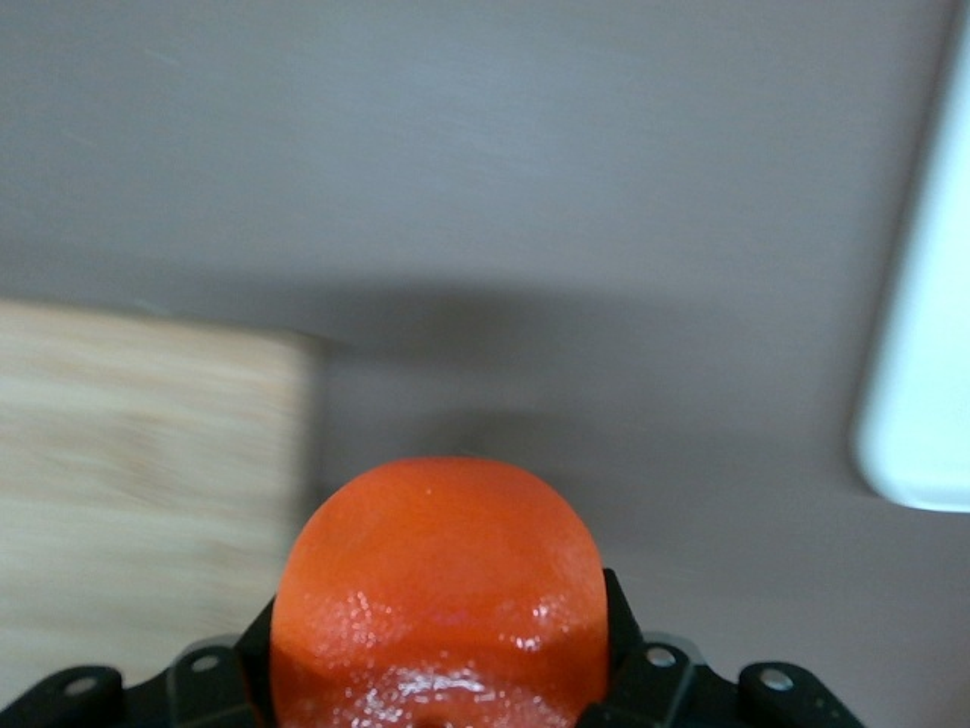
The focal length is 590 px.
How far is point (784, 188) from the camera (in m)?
0.225
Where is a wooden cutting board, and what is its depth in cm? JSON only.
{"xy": [153, 431], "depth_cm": 21.8}
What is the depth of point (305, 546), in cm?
12.4
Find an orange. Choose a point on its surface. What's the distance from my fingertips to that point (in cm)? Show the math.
Where the fingertips would meet: at (453, 592), depth: about 16.4 cm
Orange: at (443, 595), depth: about 11.0 cm
Ahead = object depth - fingertip depth = 11.0 - 16.4 = -5.4 cm
Right of the fingertips: about 0.2 cm
Down from the fingertips: about -2.0 cm
Distance = sqrt(ahead^2 + right^2 + down^2) = sqrt((-5.4)^2 + 0.2^2 + (-2.0)^2) = 5.8 cm
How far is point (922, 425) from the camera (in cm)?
25.1
